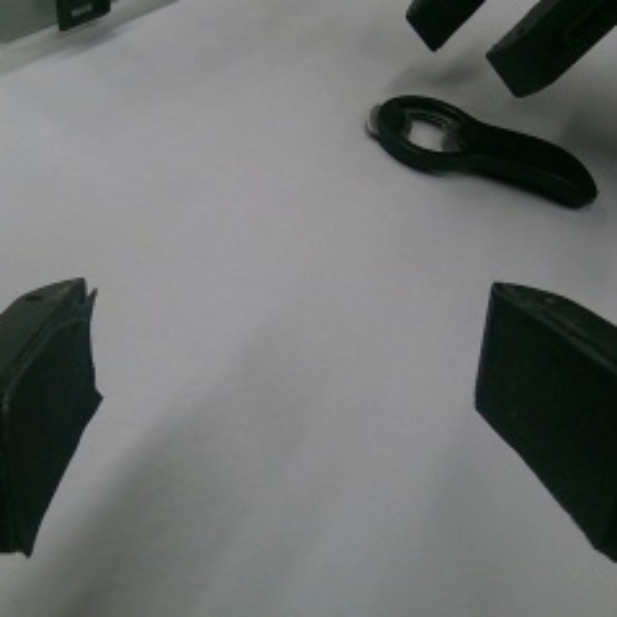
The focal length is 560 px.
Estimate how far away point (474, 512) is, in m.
0.145
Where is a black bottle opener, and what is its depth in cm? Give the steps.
Pixel: (500, 152)
Endpoints: (370, 120), (589, 175)
Span in the image = sqrt((589 - 370)^2 + (175 - 120)^2) = 226 px
Physical span: about 9.5 cm
Depth = focal length * physical span / span in the image = 560 * 9.5 / 226 = 23.5 cm
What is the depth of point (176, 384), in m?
0.150
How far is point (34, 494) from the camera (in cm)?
7.5
